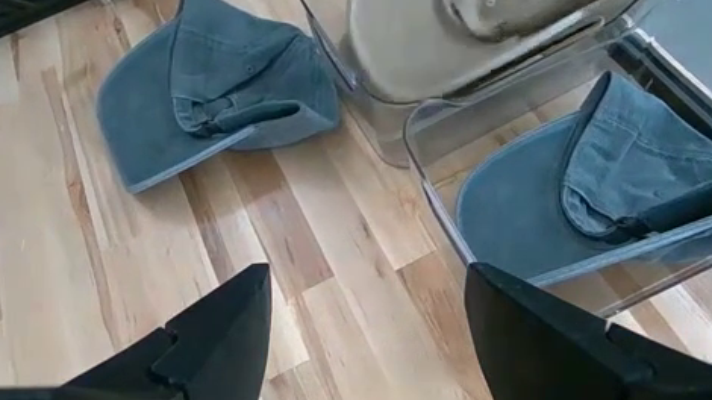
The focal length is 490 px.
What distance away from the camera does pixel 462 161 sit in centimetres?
43.0

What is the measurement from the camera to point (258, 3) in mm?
542

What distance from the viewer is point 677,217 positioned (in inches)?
11.34

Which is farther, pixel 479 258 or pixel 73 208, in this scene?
pixel 73 208

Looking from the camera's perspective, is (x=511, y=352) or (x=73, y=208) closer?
(x=511, y=352)

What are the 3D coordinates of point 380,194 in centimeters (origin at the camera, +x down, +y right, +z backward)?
(-0.5, 2.1, -42.3)

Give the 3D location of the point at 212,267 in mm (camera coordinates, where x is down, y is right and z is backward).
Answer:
(56, -120, -407)

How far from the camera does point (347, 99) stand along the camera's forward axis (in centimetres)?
46.5

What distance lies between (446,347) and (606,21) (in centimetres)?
26.1

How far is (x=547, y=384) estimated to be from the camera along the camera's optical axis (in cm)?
7.6

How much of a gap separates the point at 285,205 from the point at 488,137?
7.36 inches

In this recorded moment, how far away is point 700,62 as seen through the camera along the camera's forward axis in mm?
392

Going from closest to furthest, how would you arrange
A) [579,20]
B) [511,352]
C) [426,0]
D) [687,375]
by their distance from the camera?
[687,375] → [511,352] → [579,20] → [426,0]

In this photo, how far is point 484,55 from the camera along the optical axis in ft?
1.28

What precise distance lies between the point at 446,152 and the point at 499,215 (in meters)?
0.08

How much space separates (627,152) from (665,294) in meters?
0.11

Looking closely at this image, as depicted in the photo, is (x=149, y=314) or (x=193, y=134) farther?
(x=193, y=134)

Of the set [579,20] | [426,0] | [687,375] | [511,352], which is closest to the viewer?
[687,375]

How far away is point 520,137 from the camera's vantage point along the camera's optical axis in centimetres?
39.7

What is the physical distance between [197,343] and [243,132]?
35.1cm

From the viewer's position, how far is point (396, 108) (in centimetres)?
33.5

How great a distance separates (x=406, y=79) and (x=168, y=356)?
39.1 centimetres

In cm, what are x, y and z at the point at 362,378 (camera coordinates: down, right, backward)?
(12.9, 0.5, -35.8)
